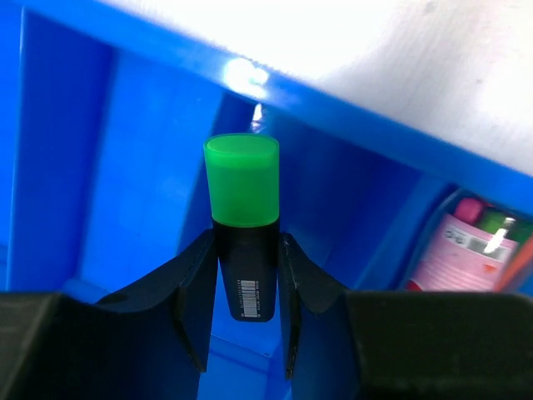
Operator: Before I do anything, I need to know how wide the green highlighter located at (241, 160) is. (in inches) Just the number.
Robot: 1.0
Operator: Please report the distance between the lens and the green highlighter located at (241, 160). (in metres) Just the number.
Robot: 0.111
